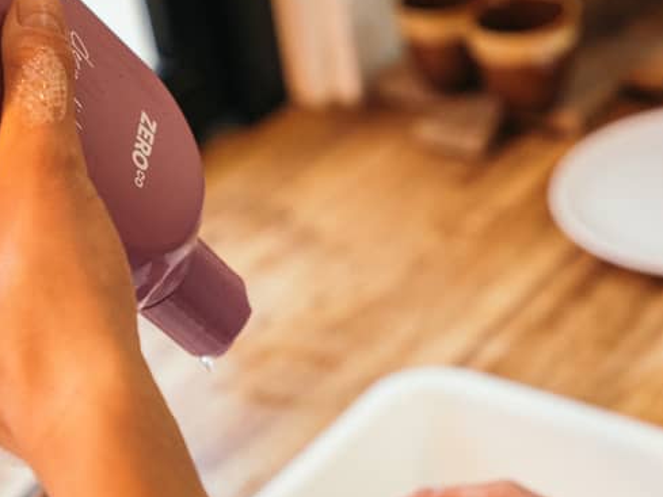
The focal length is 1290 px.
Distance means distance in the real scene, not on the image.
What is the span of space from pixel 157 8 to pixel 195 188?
0.79m

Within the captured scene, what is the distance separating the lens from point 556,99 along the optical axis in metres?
1.23

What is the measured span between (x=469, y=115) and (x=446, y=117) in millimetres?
23

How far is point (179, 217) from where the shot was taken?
1.59ft

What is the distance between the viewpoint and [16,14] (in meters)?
0.43

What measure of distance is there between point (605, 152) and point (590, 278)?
0.54 ft

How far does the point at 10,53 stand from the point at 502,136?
34.4 inches

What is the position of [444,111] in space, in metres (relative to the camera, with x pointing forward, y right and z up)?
(1.25, 0.11, 0.13)

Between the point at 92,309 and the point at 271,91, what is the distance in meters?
0.97

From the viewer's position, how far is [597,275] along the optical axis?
3.39 ft

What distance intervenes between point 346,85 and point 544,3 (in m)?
0.23

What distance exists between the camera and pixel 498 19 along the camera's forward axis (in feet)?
4.00

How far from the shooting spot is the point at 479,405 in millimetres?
846

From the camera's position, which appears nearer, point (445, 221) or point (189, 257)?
point (189, 257)

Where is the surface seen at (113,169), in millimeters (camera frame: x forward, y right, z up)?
(457, -77, 28)

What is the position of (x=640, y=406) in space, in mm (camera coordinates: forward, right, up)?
(891, 214, -110)

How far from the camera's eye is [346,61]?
133 cm

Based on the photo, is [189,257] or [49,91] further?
[189,257]

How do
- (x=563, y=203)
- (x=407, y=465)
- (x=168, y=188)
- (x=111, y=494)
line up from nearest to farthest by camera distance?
(x=111, y=494) → (x=168, y=188) → (x=407, y=465) → (x=563, y=203)

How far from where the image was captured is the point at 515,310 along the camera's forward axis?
3.30ft

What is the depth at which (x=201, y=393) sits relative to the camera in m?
0.97

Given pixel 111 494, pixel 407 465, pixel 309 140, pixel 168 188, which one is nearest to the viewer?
pixel 111 494
